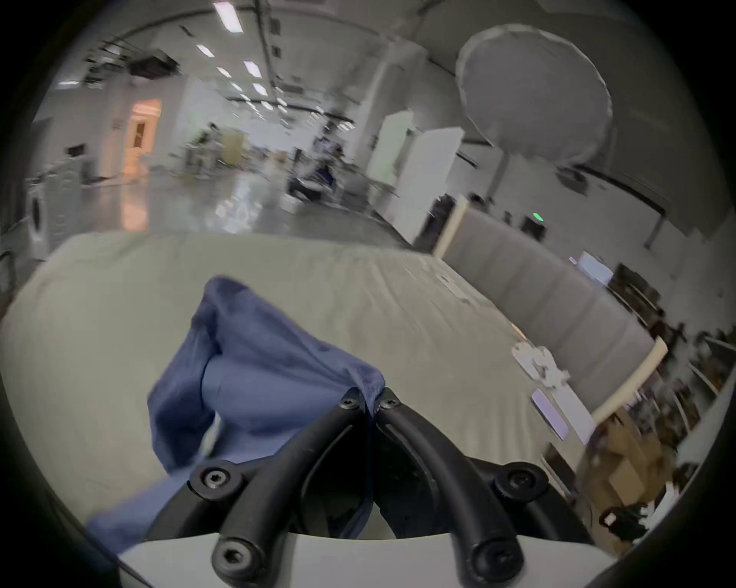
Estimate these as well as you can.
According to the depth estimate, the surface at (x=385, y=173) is 338.9 centimeters from the camera.
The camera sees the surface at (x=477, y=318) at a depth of 74.2 centimeters.
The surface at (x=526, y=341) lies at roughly 71.0 centimeters from the camera.
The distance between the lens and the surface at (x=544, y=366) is 56.4 centimeters.
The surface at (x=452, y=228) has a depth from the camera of 108.8 centimeters.
